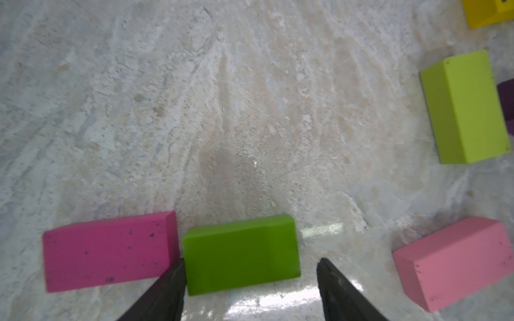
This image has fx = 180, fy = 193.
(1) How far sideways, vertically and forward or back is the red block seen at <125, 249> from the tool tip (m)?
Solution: left 0.064 / up 0.011 / forward 0.000
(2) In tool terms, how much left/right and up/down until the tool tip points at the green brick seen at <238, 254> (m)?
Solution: left 0.008 / up 0.006
